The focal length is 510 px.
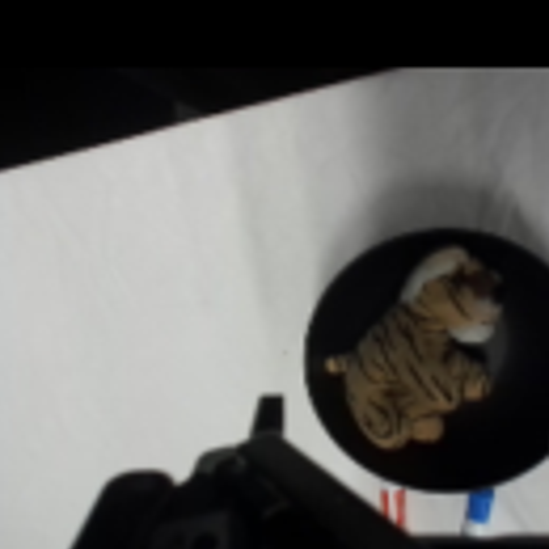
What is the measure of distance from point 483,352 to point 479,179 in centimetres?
11.9

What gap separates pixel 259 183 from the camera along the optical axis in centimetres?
38.0

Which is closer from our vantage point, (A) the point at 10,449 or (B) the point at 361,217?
(B) the point at 361,217

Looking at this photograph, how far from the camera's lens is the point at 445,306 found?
0.992ft

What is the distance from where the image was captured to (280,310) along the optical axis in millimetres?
389

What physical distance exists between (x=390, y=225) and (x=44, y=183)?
10.64 inches

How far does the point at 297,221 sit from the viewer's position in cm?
37.6

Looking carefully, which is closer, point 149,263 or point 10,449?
point 149,263

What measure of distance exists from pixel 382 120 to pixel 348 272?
112mm

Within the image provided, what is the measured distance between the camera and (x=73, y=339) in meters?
0.440

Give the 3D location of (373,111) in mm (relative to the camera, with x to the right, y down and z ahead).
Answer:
(67, -108, 353)

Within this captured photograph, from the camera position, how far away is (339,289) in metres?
0.322

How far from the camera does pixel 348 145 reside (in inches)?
14.17

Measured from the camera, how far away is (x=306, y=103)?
0.364 m

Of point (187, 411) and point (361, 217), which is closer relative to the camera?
point (361, 217)

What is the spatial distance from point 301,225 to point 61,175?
193 mm

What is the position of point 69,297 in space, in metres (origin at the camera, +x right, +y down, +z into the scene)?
(-0.167, 0.020, 0.436)
